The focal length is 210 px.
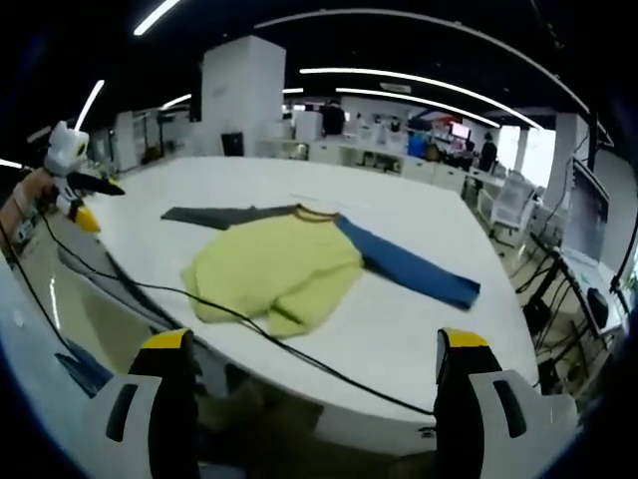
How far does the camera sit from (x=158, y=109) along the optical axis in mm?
3996

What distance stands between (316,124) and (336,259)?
2.504 m

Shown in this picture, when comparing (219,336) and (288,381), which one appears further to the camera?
(219,336)

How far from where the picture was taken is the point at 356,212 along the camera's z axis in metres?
0.659

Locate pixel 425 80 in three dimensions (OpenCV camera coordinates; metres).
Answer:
(2.513, -3.662, 3.282)

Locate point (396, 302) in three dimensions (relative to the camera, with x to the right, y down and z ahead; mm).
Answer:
(143, 109, 343)

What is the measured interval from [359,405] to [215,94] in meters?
3.758

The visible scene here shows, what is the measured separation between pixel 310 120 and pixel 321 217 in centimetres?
231.8

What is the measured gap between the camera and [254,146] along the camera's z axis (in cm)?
288.2

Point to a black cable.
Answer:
(261,332)

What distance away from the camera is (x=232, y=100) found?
2469 mm

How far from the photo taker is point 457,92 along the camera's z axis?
362.1 centimetres

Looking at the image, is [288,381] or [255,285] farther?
[255,285]

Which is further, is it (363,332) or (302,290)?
(302,290)

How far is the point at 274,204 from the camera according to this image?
2.240ft

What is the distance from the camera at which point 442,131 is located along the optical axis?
4.538m

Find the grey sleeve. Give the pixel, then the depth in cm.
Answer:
[218, 215], 59.8 cm

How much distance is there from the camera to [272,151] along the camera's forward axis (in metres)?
3.204

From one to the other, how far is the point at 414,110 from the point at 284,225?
647.2 centimetres

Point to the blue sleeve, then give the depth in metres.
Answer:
[409, 267], 0.419 metres
